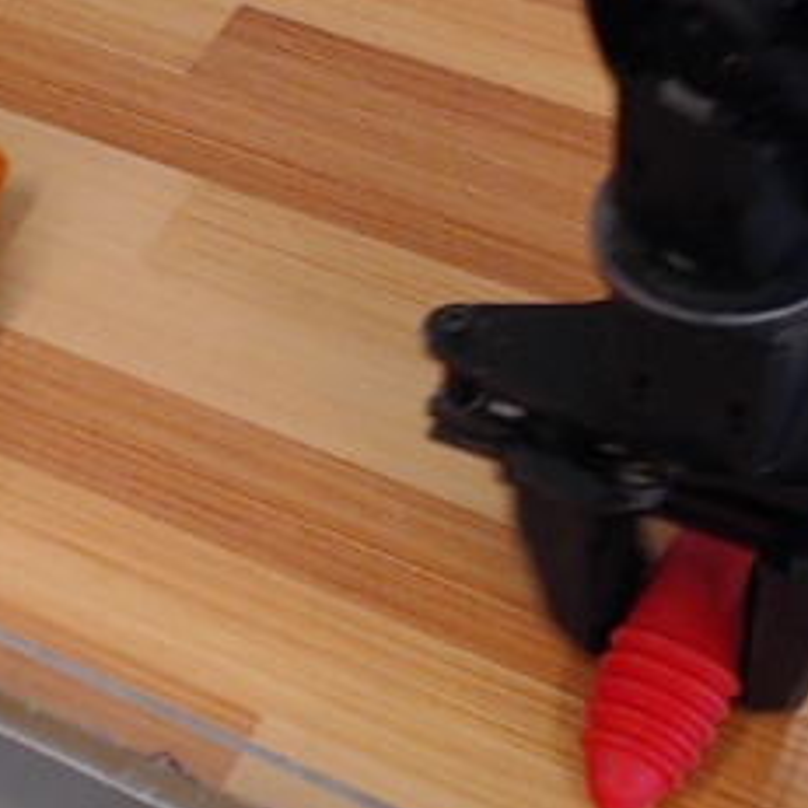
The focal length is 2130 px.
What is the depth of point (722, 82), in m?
0.299
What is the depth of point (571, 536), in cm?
38.0
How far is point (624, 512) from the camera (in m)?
0.408
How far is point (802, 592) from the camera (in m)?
0.357
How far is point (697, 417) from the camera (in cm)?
34.4
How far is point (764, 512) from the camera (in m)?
0.364
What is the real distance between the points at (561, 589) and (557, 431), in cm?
3.7
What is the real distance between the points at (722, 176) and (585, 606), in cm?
12.7
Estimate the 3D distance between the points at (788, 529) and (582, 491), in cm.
3.5
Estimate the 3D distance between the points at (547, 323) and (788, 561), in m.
0.057
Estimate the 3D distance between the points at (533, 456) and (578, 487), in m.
0.009
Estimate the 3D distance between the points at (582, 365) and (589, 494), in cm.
2.4
